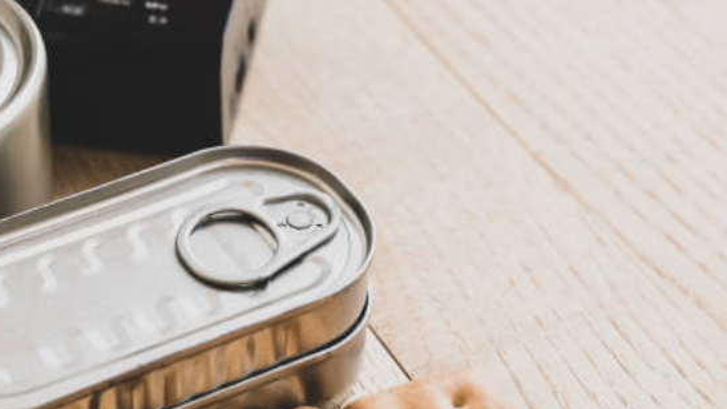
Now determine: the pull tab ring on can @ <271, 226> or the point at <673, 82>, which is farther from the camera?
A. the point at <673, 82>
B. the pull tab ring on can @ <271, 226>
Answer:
A.
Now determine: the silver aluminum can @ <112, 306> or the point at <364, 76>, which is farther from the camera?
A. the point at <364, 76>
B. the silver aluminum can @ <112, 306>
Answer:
A.
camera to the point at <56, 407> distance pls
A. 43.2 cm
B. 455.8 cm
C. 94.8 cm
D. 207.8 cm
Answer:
A.
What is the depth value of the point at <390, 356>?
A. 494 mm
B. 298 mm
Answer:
A.
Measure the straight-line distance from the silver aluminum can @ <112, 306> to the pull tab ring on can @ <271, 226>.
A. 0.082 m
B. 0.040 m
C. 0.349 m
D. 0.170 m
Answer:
B.
